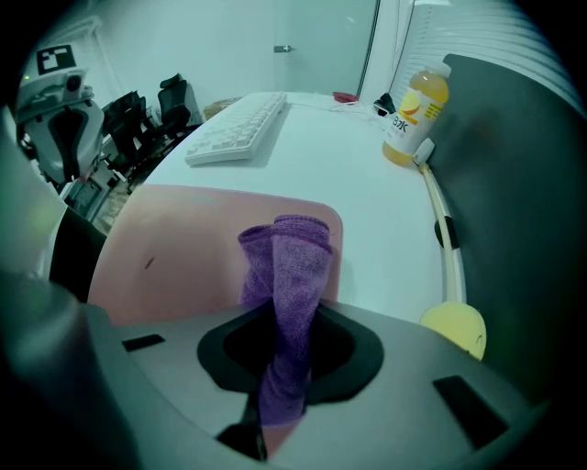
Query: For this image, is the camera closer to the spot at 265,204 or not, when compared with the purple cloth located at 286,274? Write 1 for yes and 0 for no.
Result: 0
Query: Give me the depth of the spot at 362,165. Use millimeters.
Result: 210 mm.
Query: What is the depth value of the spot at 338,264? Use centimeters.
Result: 13.6 cm.
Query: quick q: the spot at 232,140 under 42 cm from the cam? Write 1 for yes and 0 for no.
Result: 1
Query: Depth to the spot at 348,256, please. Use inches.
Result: 5.6 in.
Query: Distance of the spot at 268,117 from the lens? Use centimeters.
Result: 23.0 cm.
